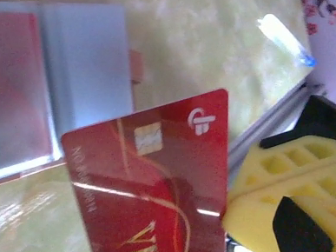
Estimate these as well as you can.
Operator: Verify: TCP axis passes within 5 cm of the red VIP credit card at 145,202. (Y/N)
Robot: Y
